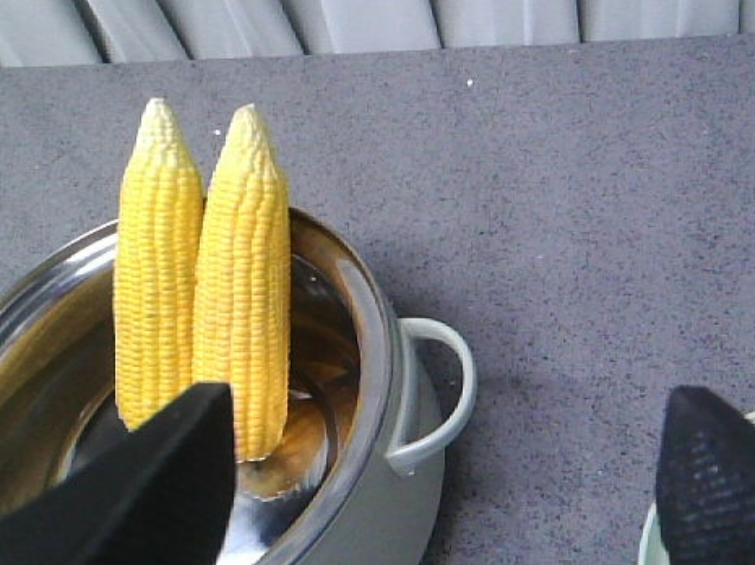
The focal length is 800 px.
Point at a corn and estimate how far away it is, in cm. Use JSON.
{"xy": [159, 194], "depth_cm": 40.2}
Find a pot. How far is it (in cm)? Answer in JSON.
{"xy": [333, 518], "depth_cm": 32.6}
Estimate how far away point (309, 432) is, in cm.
45.7
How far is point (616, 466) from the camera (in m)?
0.456
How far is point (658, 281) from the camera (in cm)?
52.8
